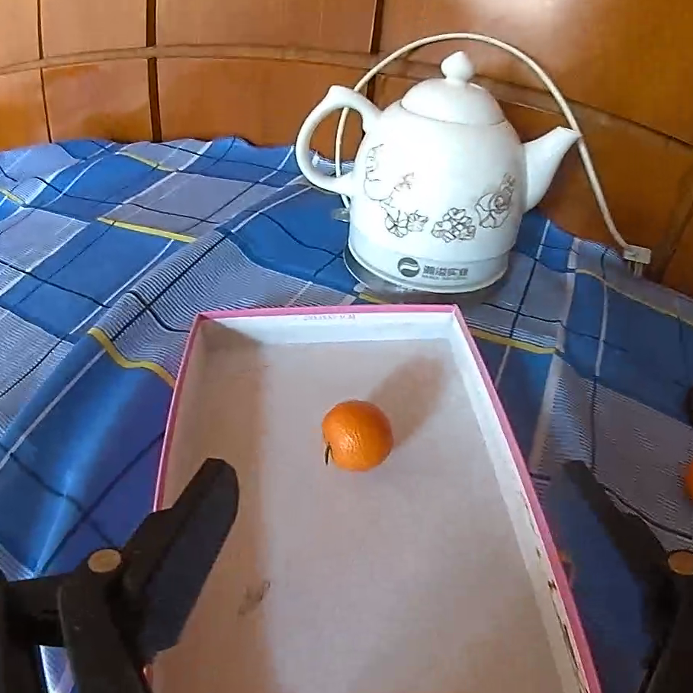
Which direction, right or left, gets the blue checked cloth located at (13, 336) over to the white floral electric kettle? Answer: right
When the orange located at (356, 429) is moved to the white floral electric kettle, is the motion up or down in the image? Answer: up
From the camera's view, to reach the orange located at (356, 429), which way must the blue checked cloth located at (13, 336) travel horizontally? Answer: right
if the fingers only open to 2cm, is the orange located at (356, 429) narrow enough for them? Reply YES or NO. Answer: NO
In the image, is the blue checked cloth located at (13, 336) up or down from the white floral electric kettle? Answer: down
